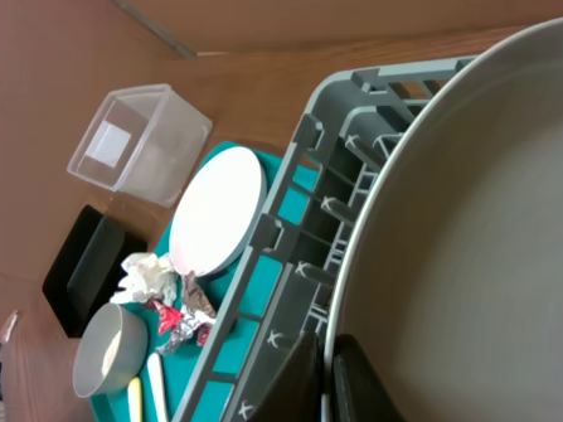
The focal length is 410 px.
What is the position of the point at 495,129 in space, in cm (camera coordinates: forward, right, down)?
(12.0, 6.7, -2.6)

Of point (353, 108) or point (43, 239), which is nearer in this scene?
point (353, 108)

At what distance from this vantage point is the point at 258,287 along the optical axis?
46.7 cm

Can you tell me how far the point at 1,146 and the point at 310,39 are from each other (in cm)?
73.6

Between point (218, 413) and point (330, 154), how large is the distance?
29.0 cm

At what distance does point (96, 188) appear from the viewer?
1031mm

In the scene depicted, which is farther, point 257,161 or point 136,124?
point 136,124

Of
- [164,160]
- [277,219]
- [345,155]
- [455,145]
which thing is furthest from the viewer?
[164,160]

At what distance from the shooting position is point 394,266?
0.375ft

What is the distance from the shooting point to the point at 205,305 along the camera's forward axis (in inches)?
17.89

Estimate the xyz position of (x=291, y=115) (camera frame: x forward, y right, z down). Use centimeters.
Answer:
(56.3, 1.5, -13.2)

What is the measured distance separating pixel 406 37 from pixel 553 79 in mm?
385

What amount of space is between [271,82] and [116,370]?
1.490ft

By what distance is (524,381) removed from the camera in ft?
0.414

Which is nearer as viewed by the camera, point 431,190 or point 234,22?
point 431,190

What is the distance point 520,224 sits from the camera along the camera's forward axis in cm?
12.7

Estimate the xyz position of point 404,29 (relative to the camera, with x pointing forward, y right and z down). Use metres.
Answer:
(0.453, 0.142, -0.209)

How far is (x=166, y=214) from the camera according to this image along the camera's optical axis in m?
0.706

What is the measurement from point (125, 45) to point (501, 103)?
3.538 ft

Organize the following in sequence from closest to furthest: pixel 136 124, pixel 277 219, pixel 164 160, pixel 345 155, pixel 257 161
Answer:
pixel 277 219, pixel 345 155, pixel 257 161, pixel 164 160, pixel 136 124

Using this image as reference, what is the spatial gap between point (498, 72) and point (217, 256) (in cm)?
45.8

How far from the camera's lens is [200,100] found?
2.626ft

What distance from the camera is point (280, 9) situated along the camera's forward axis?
56.2cm
